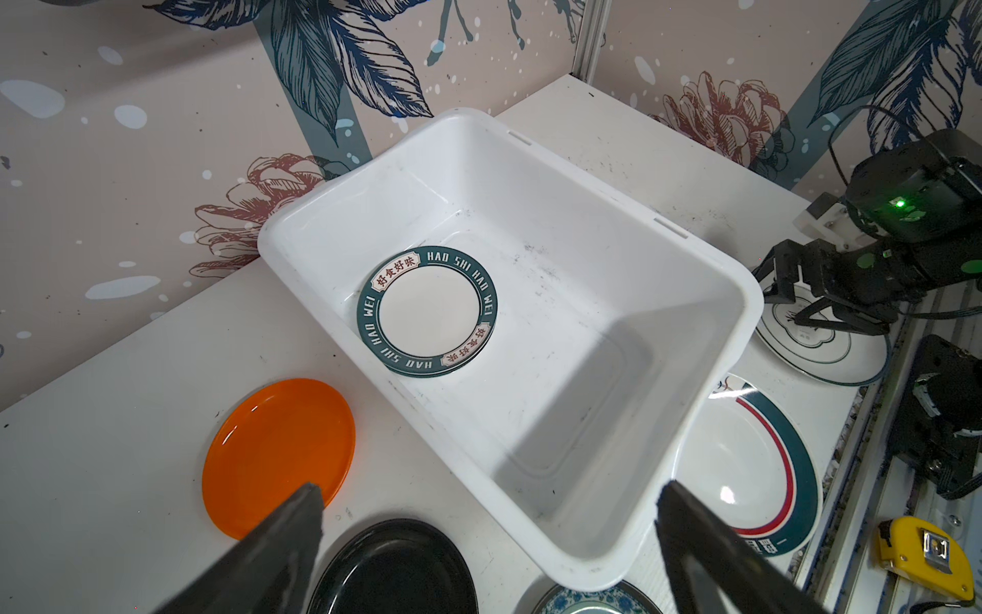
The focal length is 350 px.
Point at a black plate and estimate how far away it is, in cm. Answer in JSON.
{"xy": [400, 570], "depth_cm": 32.5}
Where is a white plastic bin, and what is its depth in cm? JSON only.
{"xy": [629, 310], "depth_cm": 45.3}
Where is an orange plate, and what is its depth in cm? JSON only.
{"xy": [284, 440], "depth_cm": 38.1}
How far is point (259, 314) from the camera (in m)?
0.47
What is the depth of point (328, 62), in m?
0.46
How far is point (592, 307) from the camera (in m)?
0.48
